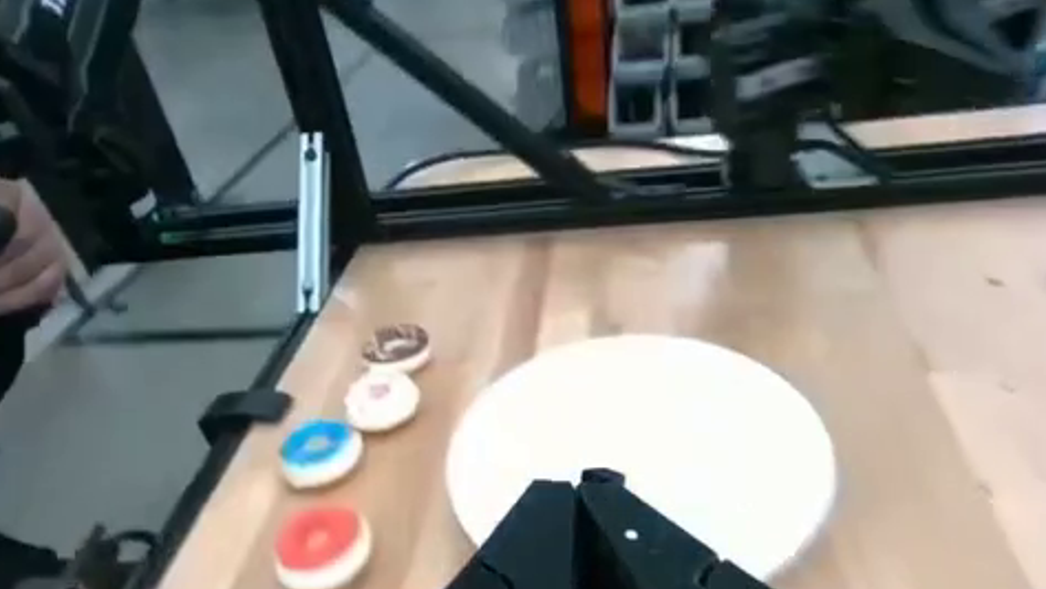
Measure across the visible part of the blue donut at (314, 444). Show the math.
Real span ≈ 3.7 cm
Edge pixels: (285, 442), (345, 442)
Apparent span = 345 - 285 = 60 px
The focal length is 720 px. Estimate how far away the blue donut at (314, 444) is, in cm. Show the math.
Depth = focal length × real span / apparent span = 720 × 3.7 / 60 = 44.4 cm
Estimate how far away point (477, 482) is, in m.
0.369
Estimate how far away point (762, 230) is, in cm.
55.4
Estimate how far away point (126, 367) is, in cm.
212.1
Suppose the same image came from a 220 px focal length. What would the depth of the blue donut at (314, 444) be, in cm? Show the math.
Depth = focal length × real span / apparent span = 220 × 3.7 / 60 = 13.6 cm
